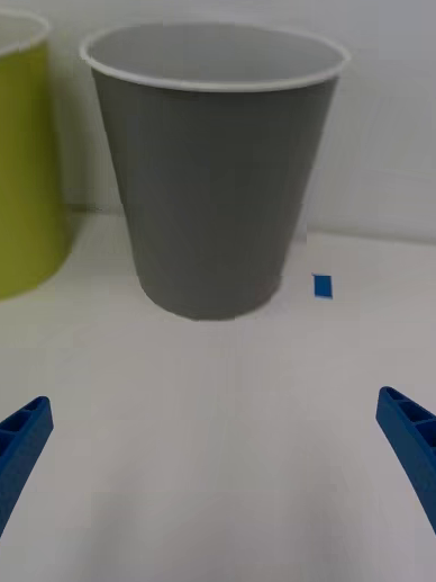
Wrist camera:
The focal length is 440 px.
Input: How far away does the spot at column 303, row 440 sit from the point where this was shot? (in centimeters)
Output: Approximately 33.8 centimeters.
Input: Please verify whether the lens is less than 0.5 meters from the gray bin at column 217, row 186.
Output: Yep.
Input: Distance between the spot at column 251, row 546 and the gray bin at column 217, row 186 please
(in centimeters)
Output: My estimate is 24.3 centimeters.
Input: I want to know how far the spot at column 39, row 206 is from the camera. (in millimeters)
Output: Estimated at 417 millimeters.
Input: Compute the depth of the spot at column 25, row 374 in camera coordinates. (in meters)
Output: About 0.371 meters from the camera.
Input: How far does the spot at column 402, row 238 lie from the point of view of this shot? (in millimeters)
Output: About 547 millimeters from the camera.
